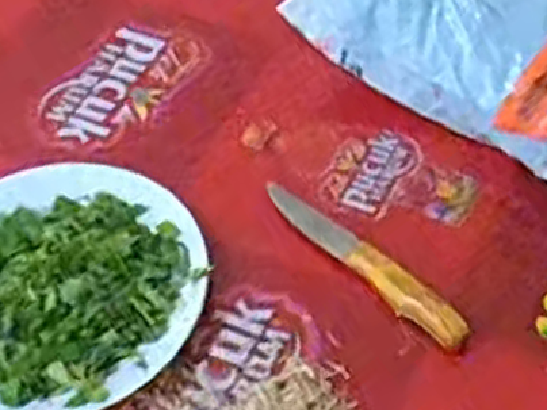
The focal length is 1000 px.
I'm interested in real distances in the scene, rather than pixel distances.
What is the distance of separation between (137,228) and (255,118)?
0.508ft

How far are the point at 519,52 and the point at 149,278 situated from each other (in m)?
0.324

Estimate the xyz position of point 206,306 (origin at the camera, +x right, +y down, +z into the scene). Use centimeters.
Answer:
(-4.7, 7.3, 71.9)

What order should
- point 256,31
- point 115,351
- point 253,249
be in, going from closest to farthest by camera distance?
point 115,351 → point 253,249 → point 256,31

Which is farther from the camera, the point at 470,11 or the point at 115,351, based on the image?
the point at 470,11

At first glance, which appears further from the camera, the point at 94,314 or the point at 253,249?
the point at 253,249

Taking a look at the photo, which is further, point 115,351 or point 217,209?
point 217,209

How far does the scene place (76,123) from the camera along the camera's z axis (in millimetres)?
850

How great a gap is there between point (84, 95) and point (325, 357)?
332 millimetres

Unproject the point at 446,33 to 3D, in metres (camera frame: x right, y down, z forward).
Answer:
(0.133, -0.132, 0.770)

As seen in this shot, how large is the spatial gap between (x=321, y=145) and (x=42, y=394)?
301mm

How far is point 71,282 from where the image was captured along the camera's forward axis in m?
0.693

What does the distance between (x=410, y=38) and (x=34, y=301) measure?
346 millimetres

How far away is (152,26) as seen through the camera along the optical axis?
0.922 metres

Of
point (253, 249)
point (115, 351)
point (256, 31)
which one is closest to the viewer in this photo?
point (115, 351)

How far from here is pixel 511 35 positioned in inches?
29.93

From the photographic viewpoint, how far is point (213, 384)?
27.24 inches

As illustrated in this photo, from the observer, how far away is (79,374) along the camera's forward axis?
2.205 ft

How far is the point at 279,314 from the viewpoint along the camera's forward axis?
719 mm

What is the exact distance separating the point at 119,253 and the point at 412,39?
11.00 inches

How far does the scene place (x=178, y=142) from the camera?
0.834 meters

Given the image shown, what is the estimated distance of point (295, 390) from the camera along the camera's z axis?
679 mm

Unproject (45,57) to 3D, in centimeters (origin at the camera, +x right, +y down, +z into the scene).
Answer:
(-20.4, -13.2, 91.7)
